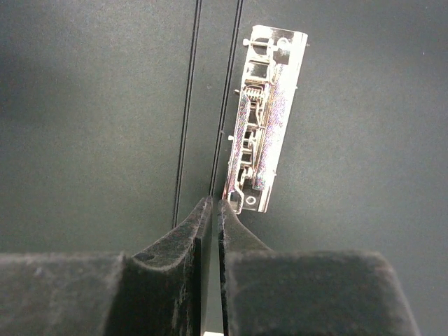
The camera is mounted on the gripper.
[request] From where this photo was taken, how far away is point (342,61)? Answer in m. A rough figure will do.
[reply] Roughly 0.14 m.
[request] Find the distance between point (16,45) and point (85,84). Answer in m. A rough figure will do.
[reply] They're about 0.04 m apart.
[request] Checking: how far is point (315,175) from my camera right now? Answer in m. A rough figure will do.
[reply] That's 0.16 m.
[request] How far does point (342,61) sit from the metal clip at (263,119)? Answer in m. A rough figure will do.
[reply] I'd say 0.05 m.
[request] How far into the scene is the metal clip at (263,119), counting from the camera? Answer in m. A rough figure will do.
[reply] Looks like 0.15 m.
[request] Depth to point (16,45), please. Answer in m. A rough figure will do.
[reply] Looks like 0.14 m.
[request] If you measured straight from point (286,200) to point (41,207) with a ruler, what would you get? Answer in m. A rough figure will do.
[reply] Around 0.15 m, point to point.
